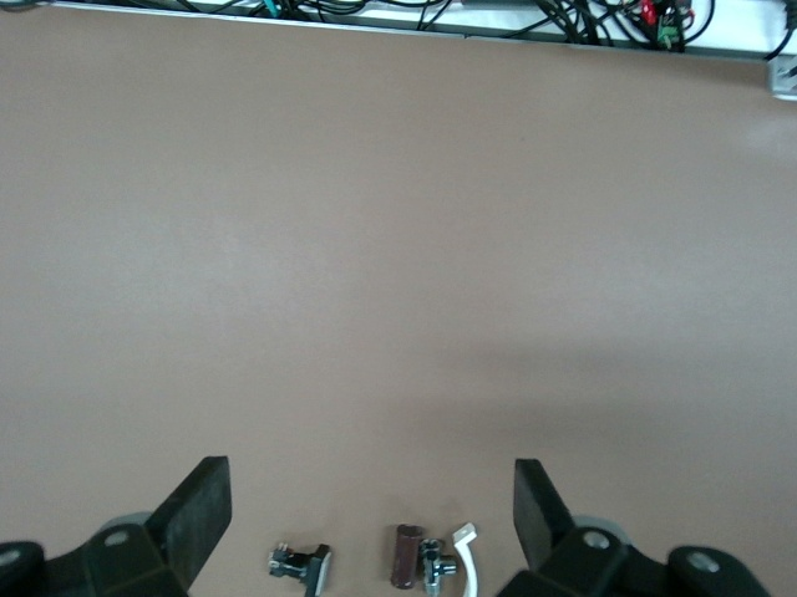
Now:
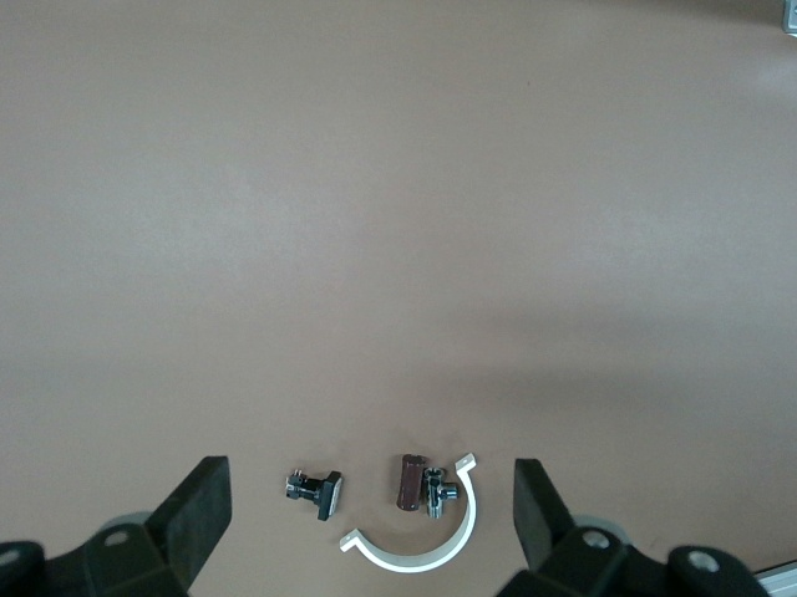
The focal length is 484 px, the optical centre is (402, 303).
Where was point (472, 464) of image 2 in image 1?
[472, 535]
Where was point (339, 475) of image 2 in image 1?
[328, 549]
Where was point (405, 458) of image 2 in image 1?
[399, 528]
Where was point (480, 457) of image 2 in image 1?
[480, 526]
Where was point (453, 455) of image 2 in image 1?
[452, 526]
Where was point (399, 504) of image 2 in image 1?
[392, 581]
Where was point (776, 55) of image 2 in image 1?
[762, 115]
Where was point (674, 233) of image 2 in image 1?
[673, 288]
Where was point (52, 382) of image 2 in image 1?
[15, 449]
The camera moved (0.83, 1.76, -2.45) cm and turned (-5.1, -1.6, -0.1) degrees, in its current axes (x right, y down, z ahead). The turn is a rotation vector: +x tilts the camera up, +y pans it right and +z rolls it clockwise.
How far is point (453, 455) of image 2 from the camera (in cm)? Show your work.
Match in image 1: (452, 526)
Lens distortion: small
Without the rotation = (452, 526) rotated by (5.1, 1.6, 0.1) degrees = (463, 476)
Shift in y = 476 - 455 = 21 px
Pixels from centre = 476 - 303 = 173 px
Depth = (focal length * move down - pixels from centre * move ahead) / shift = (484 * 1.76 - 173 * (-2.45)) / 21 = (851.84 - (-423.85)) / 21 = 1275.69 / 21 = 60.7 cm
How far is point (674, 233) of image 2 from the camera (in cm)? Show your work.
Match in image 1: (673, 288)
Lens distortion: small
Without the rotation = (673, 288) rotated by (5.1, 1.6, 0.1) degrees = (693, 245)
Shift in x = 693 - 674 = 19 px
Pixels from centre = 693 - 402 = 291 px
Depth = (focal length * move right - pixels from centre * move ahead) / shift = (484 * 0.83 - 291 * (-2.45)) / 19 = (401.72 - (-712.95)) / 19 = 1114.67 / 19 = 58.7 cm
